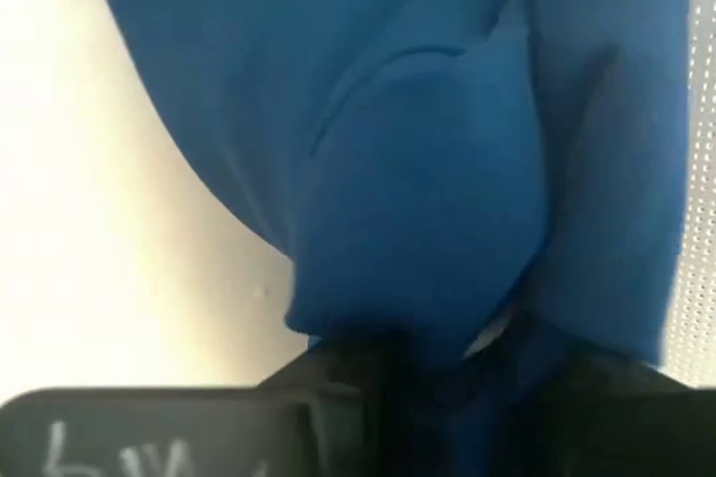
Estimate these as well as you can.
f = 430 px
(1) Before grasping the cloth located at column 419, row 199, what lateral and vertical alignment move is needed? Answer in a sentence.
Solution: Translate 0.4 cm to the left and 3.0 cm up.
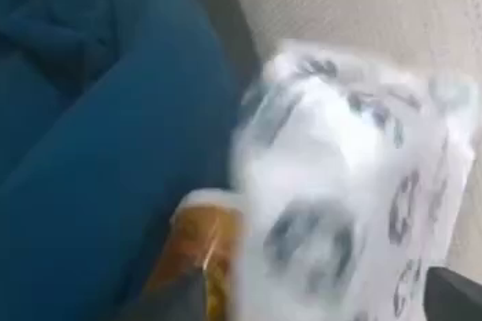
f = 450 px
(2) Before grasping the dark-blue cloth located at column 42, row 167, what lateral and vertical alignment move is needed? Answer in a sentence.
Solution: Translate 7.6 cm to the left and 2.5 cm up.
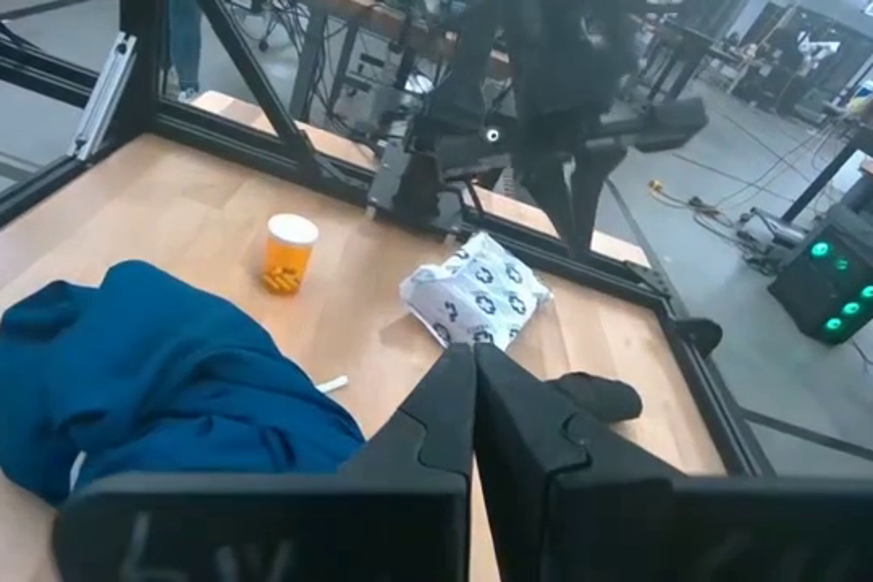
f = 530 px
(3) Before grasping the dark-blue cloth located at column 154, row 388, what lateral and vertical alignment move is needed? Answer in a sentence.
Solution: Translate 15.2 cm to the left and 9.7 cm down.
